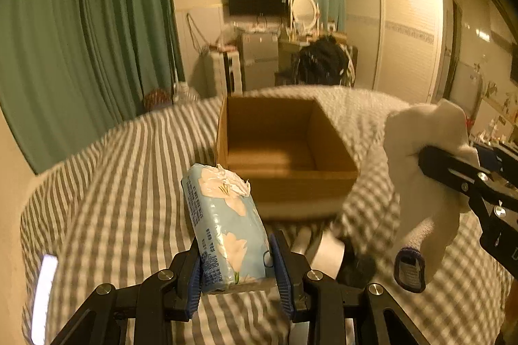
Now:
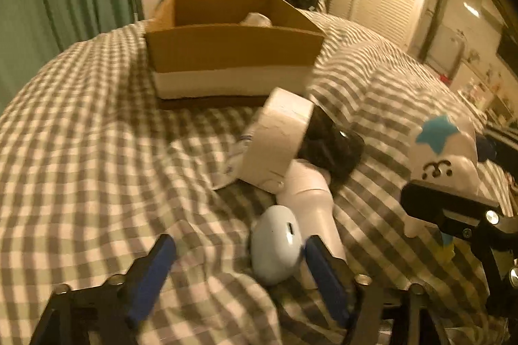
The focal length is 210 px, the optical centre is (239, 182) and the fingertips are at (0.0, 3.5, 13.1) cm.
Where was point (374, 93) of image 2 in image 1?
[391, 215]
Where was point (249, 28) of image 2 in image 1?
[300, 179]
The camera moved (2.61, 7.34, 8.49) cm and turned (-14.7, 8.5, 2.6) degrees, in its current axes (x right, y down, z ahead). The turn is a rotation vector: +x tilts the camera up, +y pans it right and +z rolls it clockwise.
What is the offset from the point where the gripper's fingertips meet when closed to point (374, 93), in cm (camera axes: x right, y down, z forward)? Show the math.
Same point in image 1: (391, 215)
Lens distortion: too large to triangulate
Depth: about 18.6 cm
Right of the camera: about 15.3 cm
Down from the camera: about -10.1 cm
From the fingertips = (right, down, depth) - fingertips = (15.3, -10.1, 18.6) - (0.0, 3.5, 13.1) = (15.3, -13.6, 5.5) cm
Between the fingers? no
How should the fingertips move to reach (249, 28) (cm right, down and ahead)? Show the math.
Same point in image 1: (300, 179)
Lens distortion: too large to triangulate
Depth: about 15.7 cm
Right of the camera: about 1.0 cm
Down from the camera: about -14.4 cm
From the fingertips = (right, down, depth) - fingertips = (1.0, -14.4, 15.7) - (0.0, 3.5, 13.1) = (1.0, -17.9, 2.6) cm
Between the fingers? no
